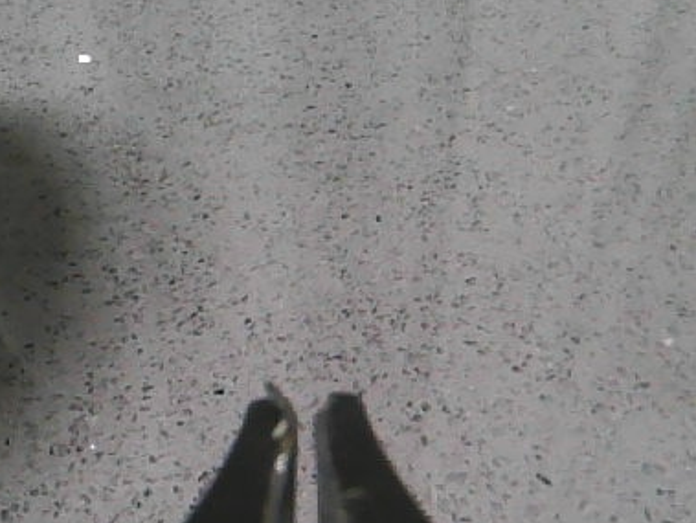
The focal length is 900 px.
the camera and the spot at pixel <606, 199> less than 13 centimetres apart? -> No.
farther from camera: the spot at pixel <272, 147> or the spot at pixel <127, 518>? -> The spot at pixel <272, 147>.
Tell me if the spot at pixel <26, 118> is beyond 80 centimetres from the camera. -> No.
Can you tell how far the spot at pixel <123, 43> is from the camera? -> 37.8 centimetres.
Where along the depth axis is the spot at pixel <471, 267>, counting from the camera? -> 28.9 centimetres.
